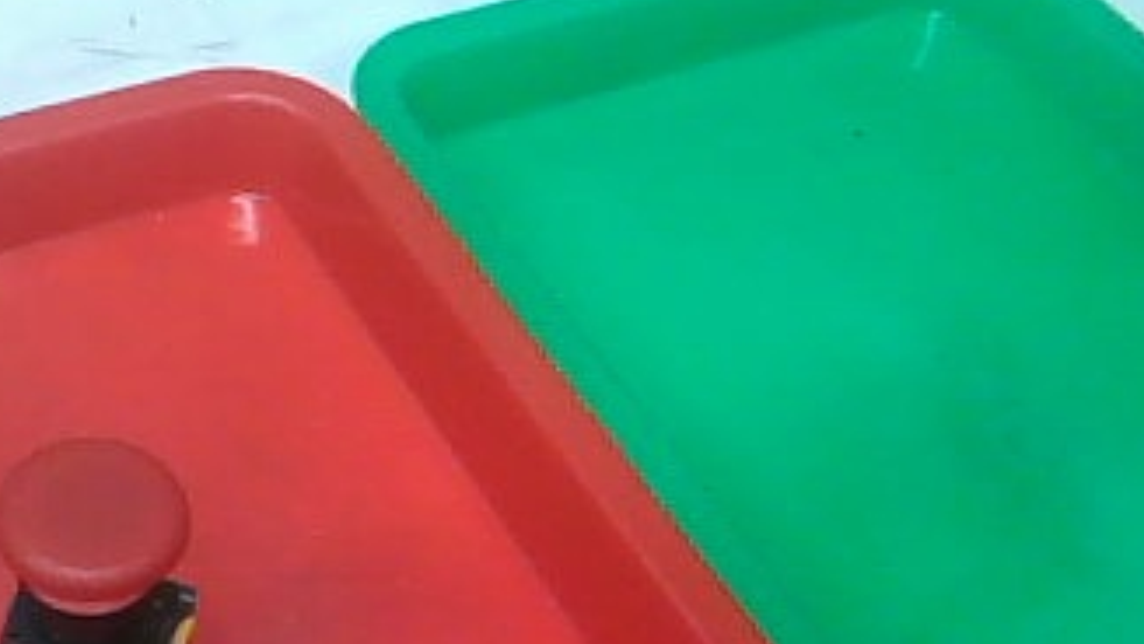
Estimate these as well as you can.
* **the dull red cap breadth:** 36mm
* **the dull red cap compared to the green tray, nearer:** the dull red cap
